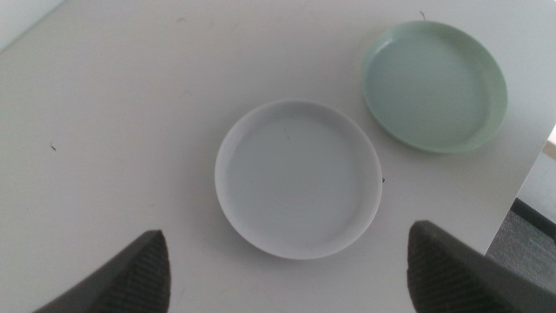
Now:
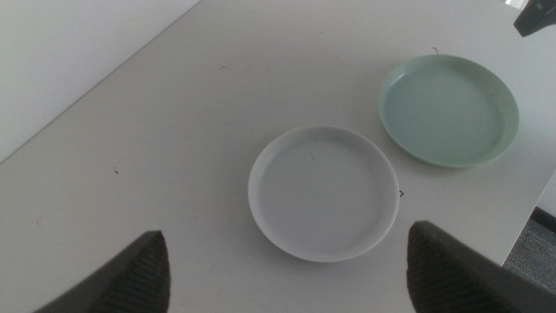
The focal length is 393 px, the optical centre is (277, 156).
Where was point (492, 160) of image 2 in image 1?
[478, 145]
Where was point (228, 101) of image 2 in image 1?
[189, 64]
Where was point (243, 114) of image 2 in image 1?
[207, 81]
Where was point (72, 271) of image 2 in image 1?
[4, 269]
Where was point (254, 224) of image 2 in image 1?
[221, 214]
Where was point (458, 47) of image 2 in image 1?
[446, 13]
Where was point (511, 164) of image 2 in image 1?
[496, 150]
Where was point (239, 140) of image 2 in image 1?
[202, 113]
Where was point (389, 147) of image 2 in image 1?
[371, 126]
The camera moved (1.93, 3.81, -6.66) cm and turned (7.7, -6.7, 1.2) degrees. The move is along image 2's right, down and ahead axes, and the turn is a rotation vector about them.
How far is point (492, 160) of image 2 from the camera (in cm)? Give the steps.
Same point in image 1: (478, 145)
Lens distortion: small
With the camera's turn undone = (478, 145) rotated by (-7.7, 6.7, -1.2) degrees = (541, 194)
Shift in x = 541 - 492 = 49 px
Pixels from centre = 541 - 277 = 264 px
Depth = (focal length * move right - pixels from centre * move ahead) / shift = (393 * 1.93 - 264 * (-6.66)) / 49 = (758.49 - (-1758.24)) / 49 = 2516.73 / 49 = 51.4 cm
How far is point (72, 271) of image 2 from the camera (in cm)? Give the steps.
Same point in image 1: (4, 269)
Lens distortion: small
With the camera's turn undone = (4, 269) rotated by (-7.7, 6.7, -1.2) degrees = (59, 324)
Shift in y = 324 - 271 = 53 px
Pixels from centre = 324 - 156 = 168 px
Depth = (focal length * move down - pixels from centre * move ahead) / shift = (393 * 3.81 - 168 * (-6.66)) / 53 = (1497.33 - (-1118.88)) / 53 = 2616.21 / 53 = 49.4 cm
